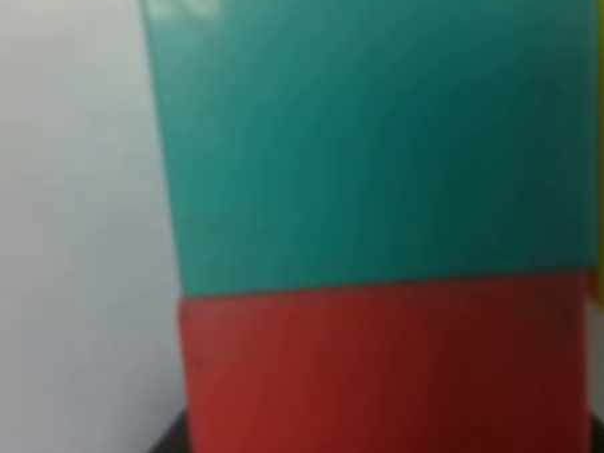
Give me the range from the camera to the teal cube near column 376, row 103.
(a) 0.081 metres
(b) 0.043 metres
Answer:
a
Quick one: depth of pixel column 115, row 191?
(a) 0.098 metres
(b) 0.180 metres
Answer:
a
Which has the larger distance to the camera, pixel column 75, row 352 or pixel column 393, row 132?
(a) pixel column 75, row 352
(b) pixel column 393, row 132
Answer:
a
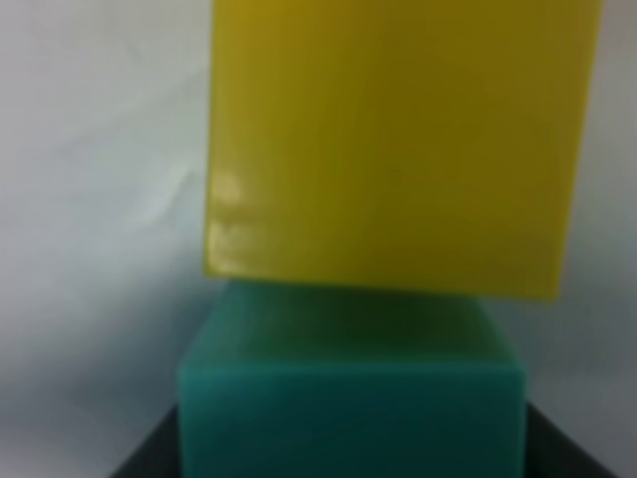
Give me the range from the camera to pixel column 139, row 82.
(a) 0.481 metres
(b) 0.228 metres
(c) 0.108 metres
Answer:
c
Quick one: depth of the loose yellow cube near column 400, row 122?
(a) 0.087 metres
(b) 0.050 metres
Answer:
a
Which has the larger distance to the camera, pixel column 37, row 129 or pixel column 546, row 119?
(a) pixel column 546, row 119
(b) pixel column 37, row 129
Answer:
b
